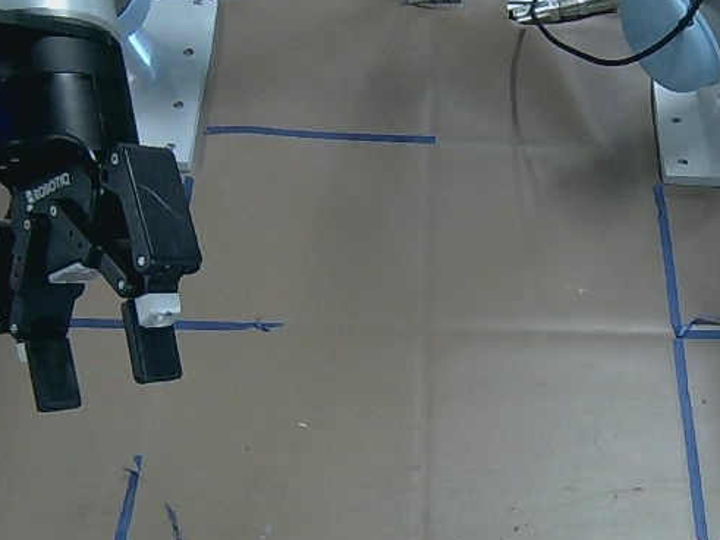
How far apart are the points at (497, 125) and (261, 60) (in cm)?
28.0
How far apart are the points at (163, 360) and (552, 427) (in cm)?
50.0
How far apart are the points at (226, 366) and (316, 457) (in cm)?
12.8
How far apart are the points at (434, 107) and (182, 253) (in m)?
0.702
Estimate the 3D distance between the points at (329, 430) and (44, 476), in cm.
24.3
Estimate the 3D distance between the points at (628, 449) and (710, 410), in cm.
9.0
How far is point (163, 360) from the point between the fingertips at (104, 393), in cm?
5.6
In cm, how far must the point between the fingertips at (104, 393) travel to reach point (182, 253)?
8.9
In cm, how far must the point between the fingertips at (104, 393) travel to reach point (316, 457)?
40.3
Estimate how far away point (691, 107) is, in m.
1.109
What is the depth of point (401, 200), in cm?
104.8
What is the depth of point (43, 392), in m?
0.523
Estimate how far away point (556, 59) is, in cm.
112.7
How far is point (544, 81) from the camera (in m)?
1.125
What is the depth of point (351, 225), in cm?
103.2
